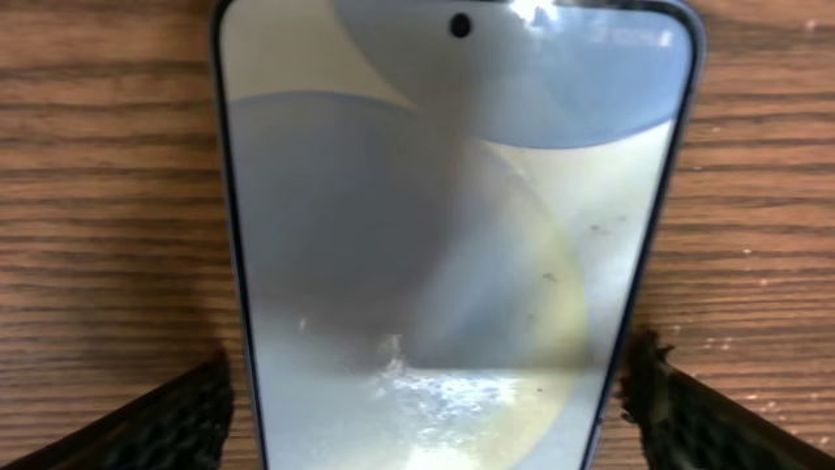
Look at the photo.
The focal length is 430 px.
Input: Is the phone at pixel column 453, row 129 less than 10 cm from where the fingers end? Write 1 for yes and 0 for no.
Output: 1
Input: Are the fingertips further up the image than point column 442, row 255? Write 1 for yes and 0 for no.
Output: 0
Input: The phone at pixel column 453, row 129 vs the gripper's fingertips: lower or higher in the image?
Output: higher
